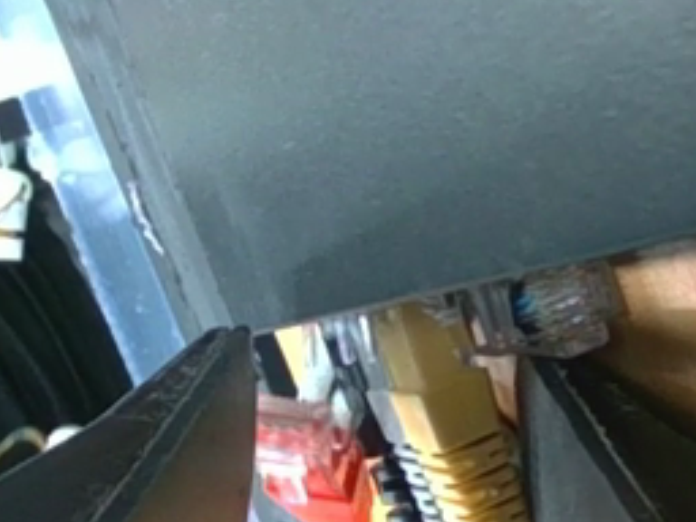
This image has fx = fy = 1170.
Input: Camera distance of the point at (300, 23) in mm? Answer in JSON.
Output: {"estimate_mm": 102}
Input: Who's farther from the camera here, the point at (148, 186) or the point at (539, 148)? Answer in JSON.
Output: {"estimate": "point at (148, 186)"}
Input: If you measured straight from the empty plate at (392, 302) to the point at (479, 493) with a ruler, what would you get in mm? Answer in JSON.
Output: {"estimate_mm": null}
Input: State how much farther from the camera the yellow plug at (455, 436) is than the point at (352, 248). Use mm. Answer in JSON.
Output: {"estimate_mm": 23}
